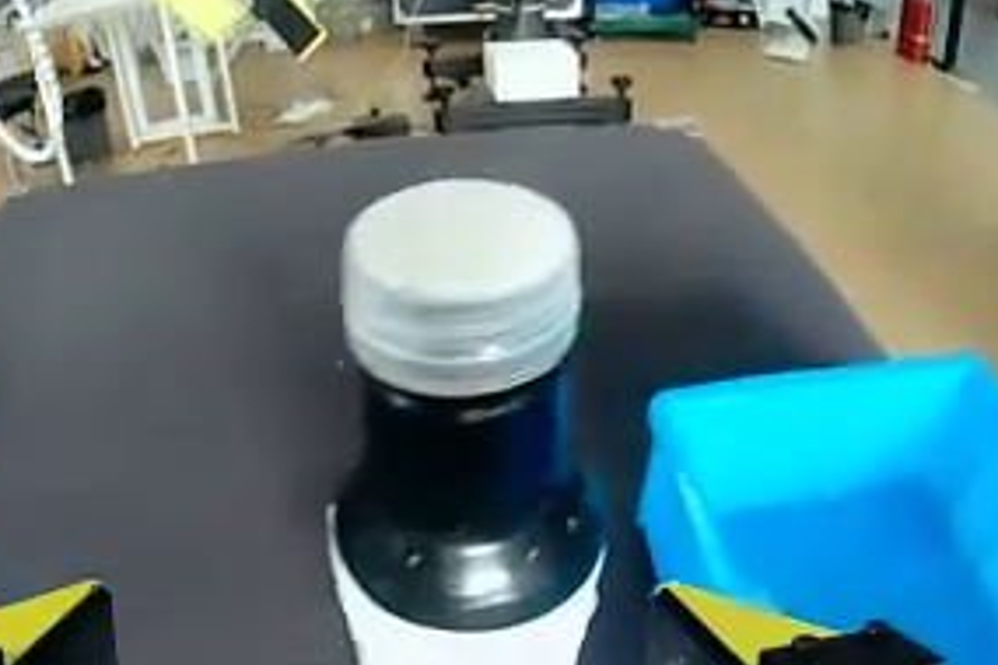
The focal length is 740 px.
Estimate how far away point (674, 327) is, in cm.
42.0
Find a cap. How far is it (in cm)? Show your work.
Position in the image: (460, 271)
Edges: (344, 288), (579, 288)
Apparent span = 579 - 344 = 235 px
Actual span ≈ 3.9 cm
Distance from the camera = focal length * actual span / apparent span = 740 * 3.9 / 235 = 12.3 cm
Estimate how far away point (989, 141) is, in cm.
251.3
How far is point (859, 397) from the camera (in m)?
0.270
